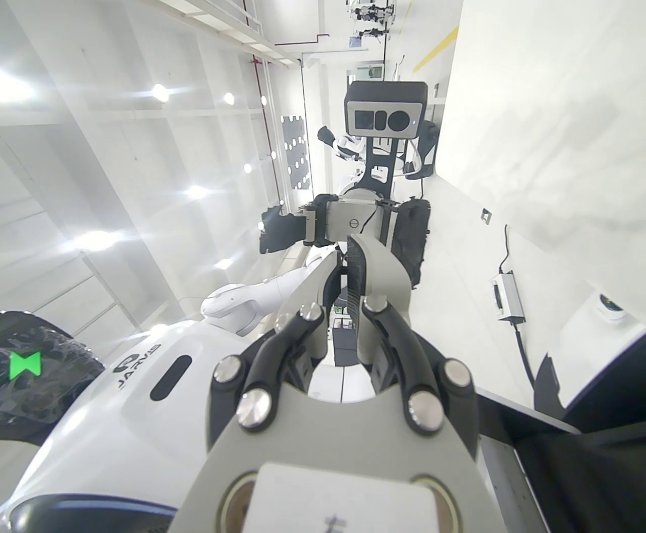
I want to know how far the surface at <279, 129> is from the camera.
Answer: roughly 7.02 m
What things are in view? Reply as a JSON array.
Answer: ["robot gripper", "white robot body", "robot arm", "camera module", "ceiling lights", "white wall", "power adapter", "black cable"]
Looking at this photo, is the surface at <126, 87> or the surface at <452, 196> farther from where the picture was taken?
Answer: the surface at <126, 87>
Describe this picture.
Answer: A grey and black robot gripper reaches into a bright white room, with a white robot body on the left, another robot arm behind it and lights on the ceiling.
Which is at a greater distance from the camera, the surface at <210, 30> or the grey power adapter at <505, 298>?
Answer: the surface at <210, 30>
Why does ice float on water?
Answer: Ice floats because it is less dense than liquid water.
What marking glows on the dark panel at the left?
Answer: It shows a bright green shape like a bow tie.
